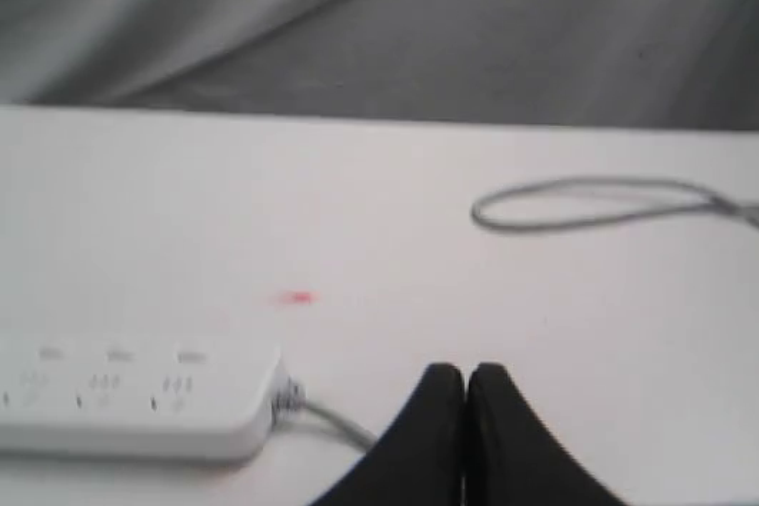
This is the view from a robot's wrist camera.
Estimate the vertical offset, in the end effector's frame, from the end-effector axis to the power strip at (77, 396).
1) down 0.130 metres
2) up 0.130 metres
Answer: 1)
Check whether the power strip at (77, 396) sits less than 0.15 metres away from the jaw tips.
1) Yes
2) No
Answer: 2)
